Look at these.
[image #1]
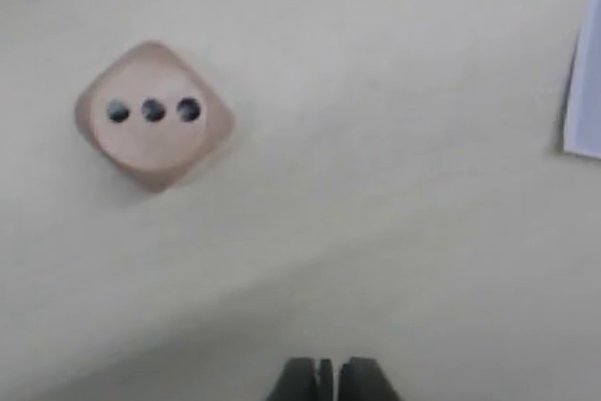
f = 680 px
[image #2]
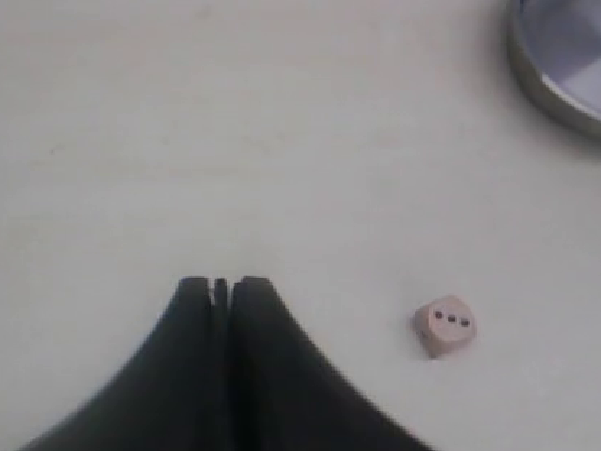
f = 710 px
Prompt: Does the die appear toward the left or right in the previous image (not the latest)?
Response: Left.

